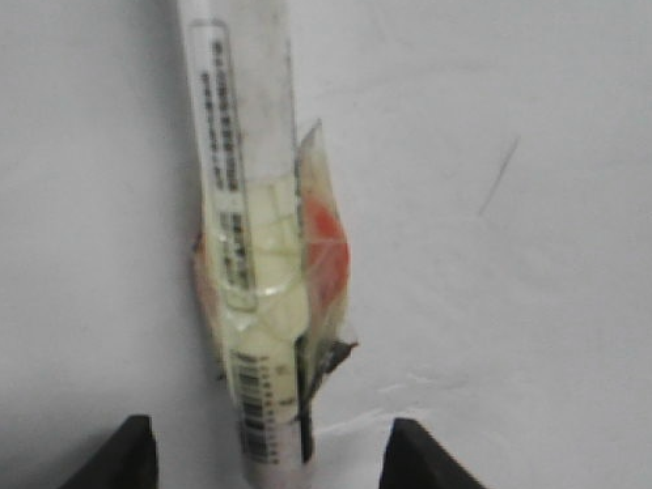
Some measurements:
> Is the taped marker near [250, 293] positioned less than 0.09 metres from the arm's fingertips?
yes
